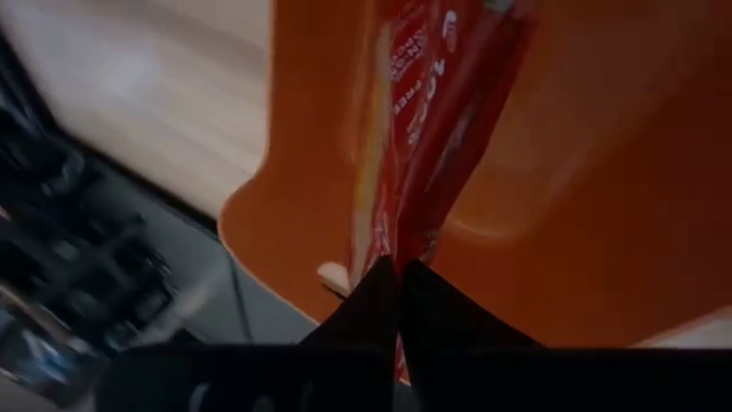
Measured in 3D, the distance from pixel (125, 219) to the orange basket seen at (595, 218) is 4.37 metres.
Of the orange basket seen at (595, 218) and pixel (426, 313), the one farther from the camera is the orange basket seen at (595, 218).
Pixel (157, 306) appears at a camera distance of 4.17 metres.
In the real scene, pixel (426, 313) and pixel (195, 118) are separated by 0.38 metres, point to point.
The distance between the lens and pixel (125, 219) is 3.72 metres.
